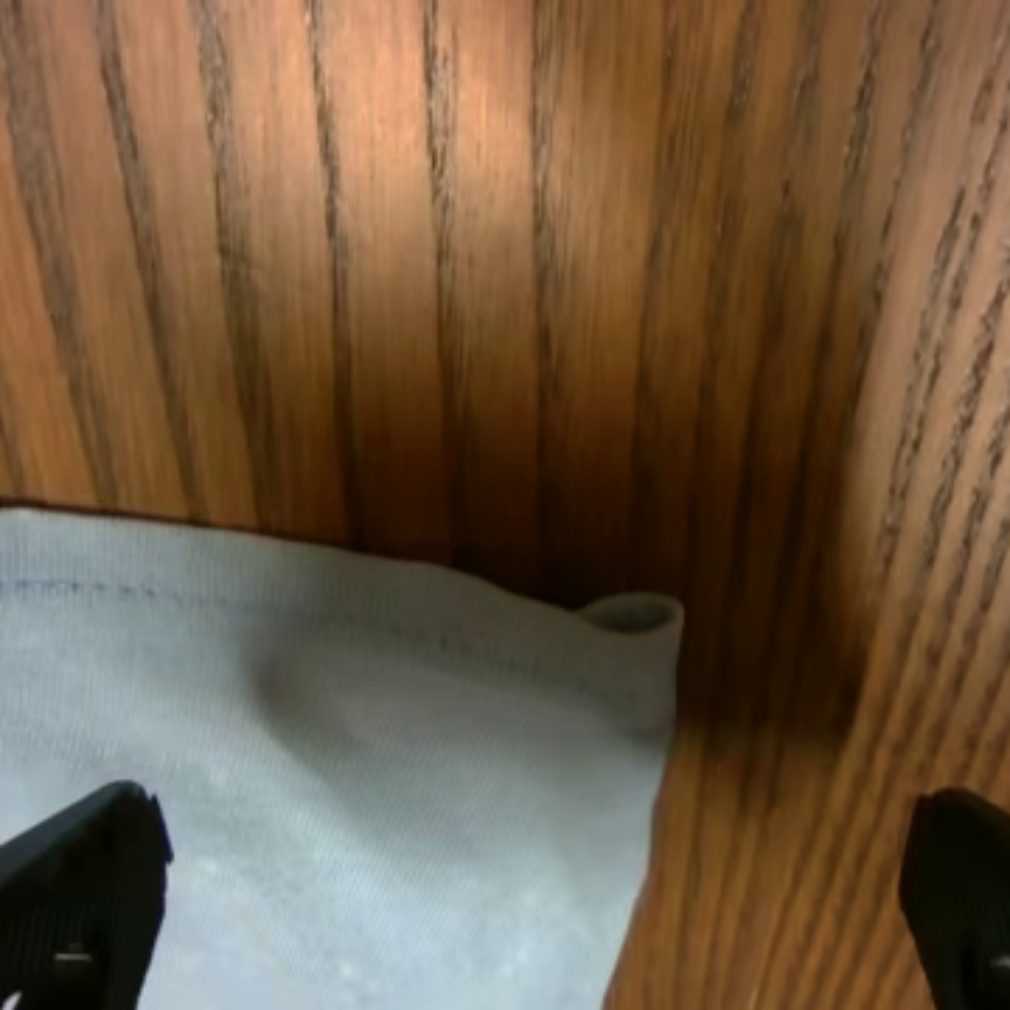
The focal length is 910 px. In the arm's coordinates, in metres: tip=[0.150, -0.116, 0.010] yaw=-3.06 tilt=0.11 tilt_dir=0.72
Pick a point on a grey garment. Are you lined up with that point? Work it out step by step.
Grey garment: at (388, 728)
Spot straight below the gripper: (548, 705)
Error right in the picture ≈ -0.021 m
Error up in the picture ≈ -0.006 m
Picture right, in the arm's axes = (cos(yaw), sin(yaw)) = (cos(-3.06), sin(-3.06)) = (-0.997, -0.082)
Picture up, in the arm's axes = (-sin(yaw), cos(yaw)) = (0.082, -0.997)
Move = error right × picture right + error up × picture up = -0.021 × (-0.997, -0.082) + (-0.006) × (0.082, -0.997) = (0.020, 0.008) m
Goal = tip + move = (0.150, -0.116) + (0.020, 0.008) = (0.170, -0.108) m
Distance to move = √(0.020² + 0.008²) = 0.022 m
Lined up (within 0.02 m)? 0.022 ≥ 0.02, so no
